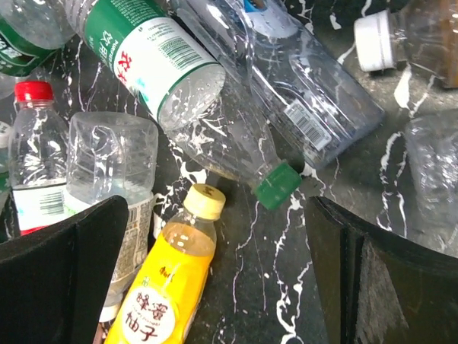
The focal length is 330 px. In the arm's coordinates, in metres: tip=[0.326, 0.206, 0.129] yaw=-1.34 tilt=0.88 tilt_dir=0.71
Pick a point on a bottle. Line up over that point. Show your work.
Bottle: at (157, 313)
Where the gripper would land: (273, 179)
Gap right in the picture ≈ -0.088 m
Gap up in the picture ≈ -0.111 m
Picture right, in the arm's axes = (cos(yaw), sin(yaw)) = (cos(-1.34), sin(-1.34)) = (0.229, -0.973)
Picture up, in the arm's axes = (-sin(yaw), cos(yaw)) = (0.973, 0.229)
Move = gap right * picture right + gap up * picture up = -0.088 * (0.229, -0.973) + (-0.111) * (0.973, 0.229) = (-0.128, 0.060) m
New position = tip + move = (0.326, 0.206) + (-0.128, 0.060) = (0.198, 0.266) m
Length of the move = sqrt((-0.128)^2 + 0.060^2) = 0.141 m
Lined up already (within 0.02 m)? 0.141 >= 0.02, so no
